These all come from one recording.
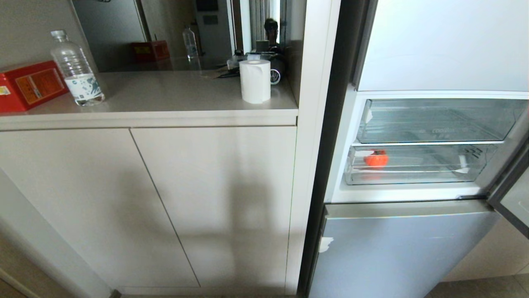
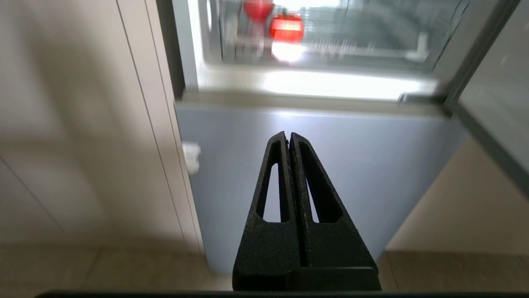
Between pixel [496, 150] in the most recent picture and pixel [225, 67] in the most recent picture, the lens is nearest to pixel [496, 150] in the most recent picture.
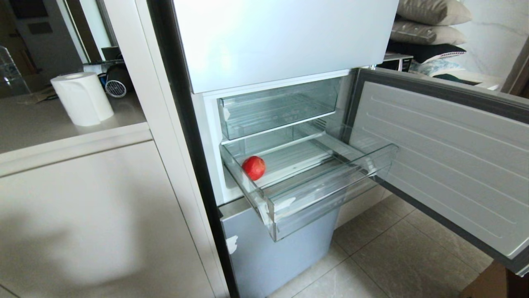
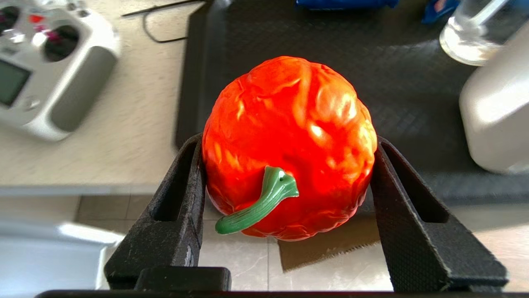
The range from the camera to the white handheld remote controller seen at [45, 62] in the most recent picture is 31.4 cm.
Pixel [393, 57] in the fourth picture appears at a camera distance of 31.3 cm.
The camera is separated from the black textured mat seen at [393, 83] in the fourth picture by 29.9 cm.
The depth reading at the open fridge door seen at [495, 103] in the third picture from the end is 43.4 cm.
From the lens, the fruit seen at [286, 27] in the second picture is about 57.5 cm away.
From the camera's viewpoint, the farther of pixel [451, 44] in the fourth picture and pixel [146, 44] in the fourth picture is pixel [146, 44] in the fourth picture.
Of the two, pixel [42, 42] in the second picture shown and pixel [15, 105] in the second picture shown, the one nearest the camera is pixel [42, 42] in the second picture shown.
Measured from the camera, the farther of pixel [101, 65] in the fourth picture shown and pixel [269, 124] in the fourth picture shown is pixel [101, 65] in the fourth picture shown.
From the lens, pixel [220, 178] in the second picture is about 66.0 cm away.
